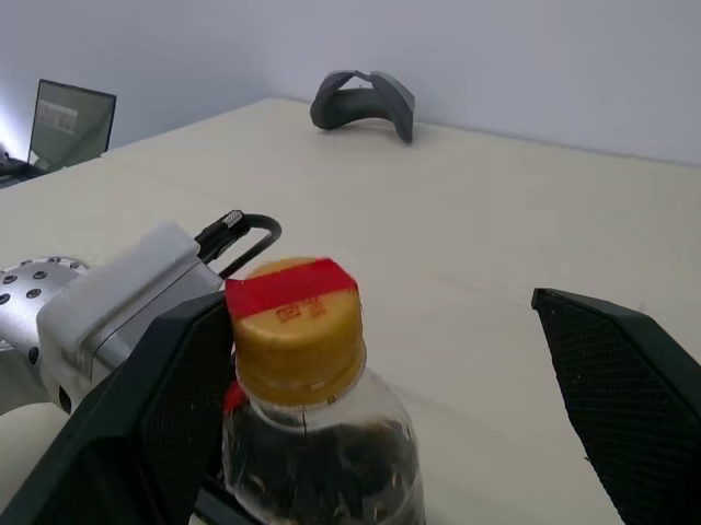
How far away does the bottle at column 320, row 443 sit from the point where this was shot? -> About 103 mm.
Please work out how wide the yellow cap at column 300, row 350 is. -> About 28 mm.
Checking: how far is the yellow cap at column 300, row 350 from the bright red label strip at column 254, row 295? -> About 17 mm.
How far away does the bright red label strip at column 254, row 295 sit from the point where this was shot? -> About 95 mm.
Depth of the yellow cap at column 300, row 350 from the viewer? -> About 87 mm.
